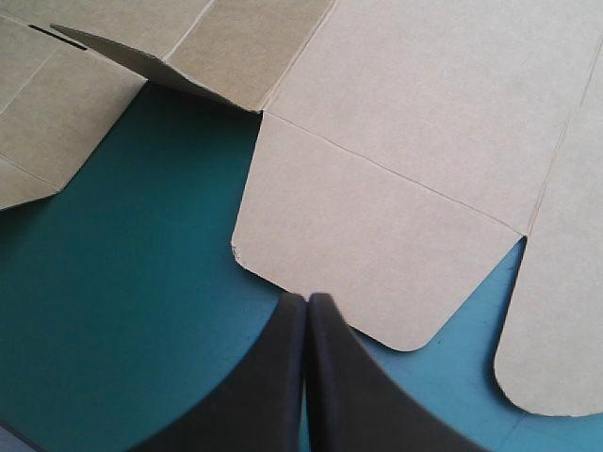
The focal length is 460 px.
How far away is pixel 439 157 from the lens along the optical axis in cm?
30.4

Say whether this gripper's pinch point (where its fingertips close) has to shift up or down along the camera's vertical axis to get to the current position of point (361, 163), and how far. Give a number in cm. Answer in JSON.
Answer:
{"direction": "up", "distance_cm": 5.9}

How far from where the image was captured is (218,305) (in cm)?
27.5

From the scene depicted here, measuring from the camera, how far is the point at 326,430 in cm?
6.5

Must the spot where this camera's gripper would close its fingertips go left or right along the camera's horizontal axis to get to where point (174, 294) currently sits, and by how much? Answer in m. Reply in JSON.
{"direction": "left", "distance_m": 0.077}

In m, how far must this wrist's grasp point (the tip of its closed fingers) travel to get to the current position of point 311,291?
0.153

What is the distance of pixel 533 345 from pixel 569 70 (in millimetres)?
195

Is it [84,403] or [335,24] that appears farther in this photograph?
[335,24]

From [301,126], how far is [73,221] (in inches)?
6.37

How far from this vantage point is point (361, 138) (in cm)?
31.3

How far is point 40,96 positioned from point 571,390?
1.266 ft

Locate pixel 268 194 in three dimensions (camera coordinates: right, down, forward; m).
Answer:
(-0.021, -0.006, 0.301)

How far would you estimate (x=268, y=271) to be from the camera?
11.04 inches

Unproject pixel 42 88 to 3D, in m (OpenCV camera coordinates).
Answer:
(-0.188, -0.084, 0.343)

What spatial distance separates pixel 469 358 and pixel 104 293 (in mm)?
214

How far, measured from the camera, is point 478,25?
1.142 feet

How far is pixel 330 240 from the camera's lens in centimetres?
28.6

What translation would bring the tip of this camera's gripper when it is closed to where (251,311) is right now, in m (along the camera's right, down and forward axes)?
(-0.030, 0.031, 0.150)

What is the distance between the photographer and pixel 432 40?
0.346 m

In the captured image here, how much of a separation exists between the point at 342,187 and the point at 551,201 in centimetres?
12.8

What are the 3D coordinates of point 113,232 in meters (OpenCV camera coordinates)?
(-0.119, 0.018, 0.297)

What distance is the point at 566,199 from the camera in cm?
28.9
